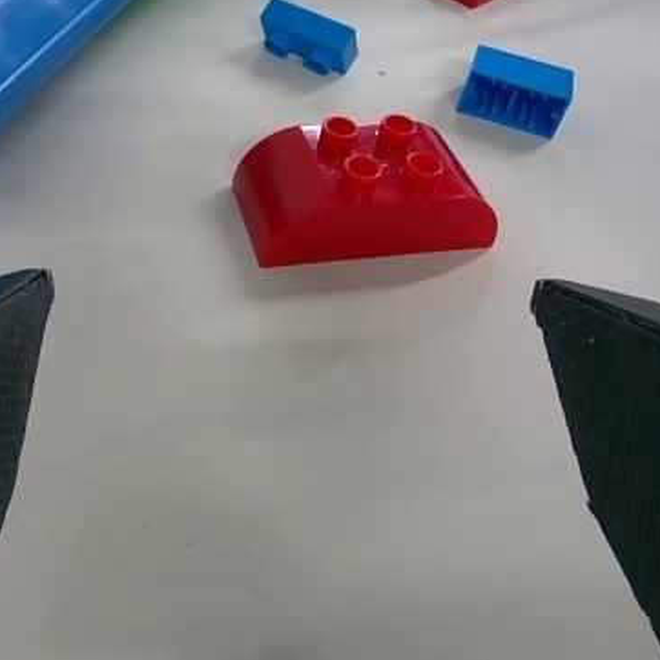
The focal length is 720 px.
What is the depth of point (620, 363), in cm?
8.2
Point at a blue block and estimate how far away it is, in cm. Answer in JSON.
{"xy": [299, 31], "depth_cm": 24.3}
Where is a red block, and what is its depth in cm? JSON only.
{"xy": [343, 188], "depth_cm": 17.1}
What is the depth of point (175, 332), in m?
0.16
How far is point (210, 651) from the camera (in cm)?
11.3
